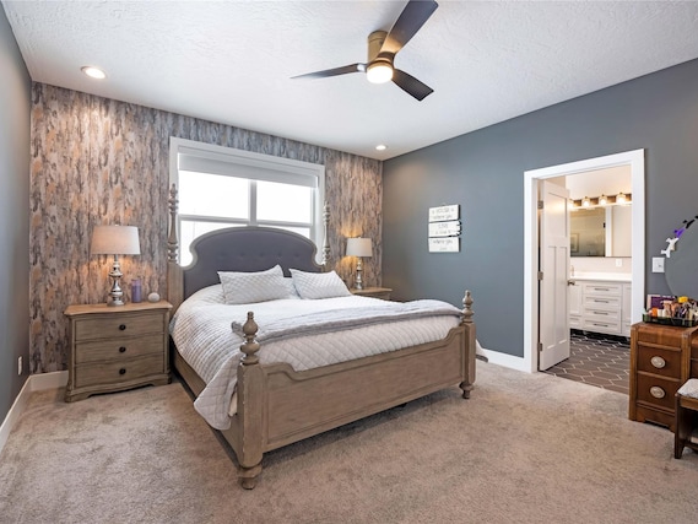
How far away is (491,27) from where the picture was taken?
2.30 metres

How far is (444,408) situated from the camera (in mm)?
2714

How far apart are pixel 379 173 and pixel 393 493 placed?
178 inches

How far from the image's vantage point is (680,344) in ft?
7.84

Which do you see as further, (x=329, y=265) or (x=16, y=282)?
(x=329, y=265)

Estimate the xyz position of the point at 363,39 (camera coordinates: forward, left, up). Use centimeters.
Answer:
(240, -10, 154)

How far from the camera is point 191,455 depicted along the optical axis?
2.02m

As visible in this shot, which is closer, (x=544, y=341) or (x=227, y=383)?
(x=227, y=383)

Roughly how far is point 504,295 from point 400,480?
266 cm

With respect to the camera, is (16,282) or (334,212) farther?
(334,212)

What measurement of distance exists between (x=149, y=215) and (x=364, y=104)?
2452 mm

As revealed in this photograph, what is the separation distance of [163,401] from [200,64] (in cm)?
271

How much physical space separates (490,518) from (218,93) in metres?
3.66

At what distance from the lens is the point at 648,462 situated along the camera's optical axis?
2.03 metres

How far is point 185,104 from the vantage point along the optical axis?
3419 mm

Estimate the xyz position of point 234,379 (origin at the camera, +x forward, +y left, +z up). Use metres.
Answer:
(1.84, 0.61, -0.63)

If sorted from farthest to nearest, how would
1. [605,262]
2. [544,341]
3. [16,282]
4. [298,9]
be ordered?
[605,262] → [544,341] → [16,282] → [298,9]

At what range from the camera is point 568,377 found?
3.56 meters

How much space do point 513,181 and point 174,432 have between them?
390 cm

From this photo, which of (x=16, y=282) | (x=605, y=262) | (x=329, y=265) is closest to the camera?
(x=16, y=282)

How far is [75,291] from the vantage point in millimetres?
3129

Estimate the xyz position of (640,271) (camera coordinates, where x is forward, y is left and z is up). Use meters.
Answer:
(2.91, -2.40, -0.08)

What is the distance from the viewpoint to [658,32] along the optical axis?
2.35 m
